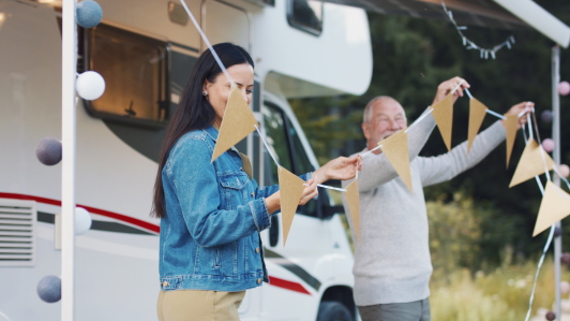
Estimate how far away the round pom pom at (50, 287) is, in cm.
222.3
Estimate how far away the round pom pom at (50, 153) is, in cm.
222.1
